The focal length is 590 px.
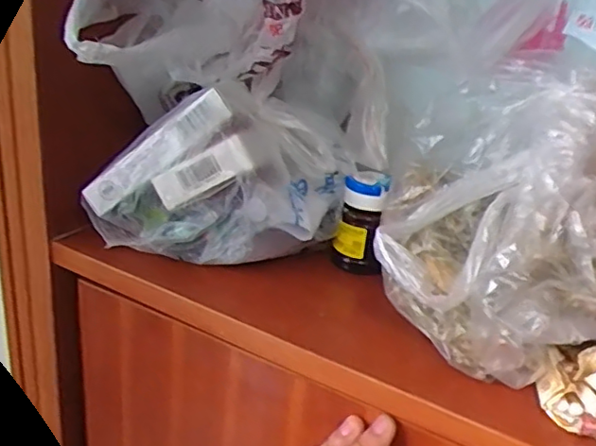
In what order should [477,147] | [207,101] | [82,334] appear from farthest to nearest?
[82,334]
[207,101]
[477,147]

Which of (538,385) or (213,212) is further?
(213,212)

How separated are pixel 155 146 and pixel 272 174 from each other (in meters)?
0.085

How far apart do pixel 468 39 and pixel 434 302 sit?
18.1 cm

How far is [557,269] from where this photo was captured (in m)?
0.301

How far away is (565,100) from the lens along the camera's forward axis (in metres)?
0.345

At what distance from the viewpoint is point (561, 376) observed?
331 millimetres

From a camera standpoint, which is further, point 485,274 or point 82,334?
point 82,334

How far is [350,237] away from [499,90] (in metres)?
0.146

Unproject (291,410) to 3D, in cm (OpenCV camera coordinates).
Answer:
(-0.4, 13.0, 40.8)

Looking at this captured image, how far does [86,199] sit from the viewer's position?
17.10 inches

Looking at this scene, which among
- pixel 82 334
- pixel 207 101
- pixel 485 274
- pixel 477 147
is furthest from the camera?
pixel 82 334

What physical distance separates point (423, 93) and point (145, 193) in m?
0.210

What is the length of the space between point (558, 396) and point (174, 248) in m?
0.263

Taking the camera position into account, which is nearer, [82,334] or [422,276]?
[422,276]

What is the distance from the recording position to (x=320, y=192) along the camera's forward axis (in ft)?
1.412

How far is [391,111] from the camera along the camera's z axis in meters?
0.428

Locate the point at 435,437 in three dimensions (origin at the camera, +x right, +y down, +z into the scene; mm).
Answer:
(81, 126, 347)

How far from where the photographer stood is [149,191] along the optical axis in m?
0.420

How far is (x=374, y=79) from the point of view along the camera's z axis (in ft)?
1.388

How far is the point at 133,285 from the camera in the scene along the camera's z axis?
0.418 metres

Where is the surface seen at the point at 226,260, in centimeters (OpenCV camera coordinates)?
(-5.2, 2.7, 42.8)

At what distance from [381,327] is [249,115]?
0.171m
